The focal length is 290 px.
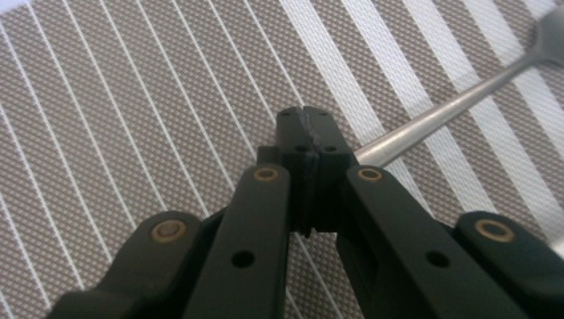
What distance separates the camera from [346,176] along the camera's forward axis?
0.261 ft

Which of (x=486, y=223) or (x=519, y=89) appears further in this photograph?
(x=519, y=89)

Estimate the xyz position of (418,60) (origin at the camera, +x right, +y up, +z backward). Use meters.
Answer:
(0.054, 0.039, -0.113)

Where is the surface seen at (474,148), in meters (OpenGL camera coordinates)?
(0.074, 0.004, -0.110)

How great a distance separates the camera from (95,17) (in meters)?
0.110

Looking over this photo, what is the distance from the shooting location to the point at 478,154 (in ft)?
0.359

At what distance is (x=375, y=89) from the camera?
0.364ft

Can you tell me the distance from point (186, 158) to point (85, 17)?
68mm

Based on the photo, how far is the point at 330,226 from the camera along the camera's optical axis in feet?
0.289

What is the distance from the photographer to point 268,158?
9.1cm

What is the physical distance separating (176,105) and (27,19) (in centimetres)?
6.6

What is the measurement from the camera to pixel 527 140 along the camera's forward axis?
0.111 m

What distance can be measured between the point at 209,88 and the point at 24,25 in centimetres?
7.4

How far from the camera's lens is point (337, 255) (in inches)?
4.06

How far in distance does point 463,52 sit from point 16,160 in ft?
0.571

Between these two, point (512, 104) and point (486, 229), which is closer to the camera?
point (486, 229)

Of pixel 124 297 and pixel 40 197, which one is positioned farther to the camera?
pixel 40 197

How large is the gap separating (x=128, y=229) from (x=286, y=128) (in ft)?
0.219

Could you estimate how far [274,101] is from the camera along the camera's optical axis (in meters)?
0.109

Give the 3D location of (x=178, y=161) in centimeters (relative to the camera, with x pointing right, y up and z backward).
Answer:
(-3.7, -0.1, -10.5)
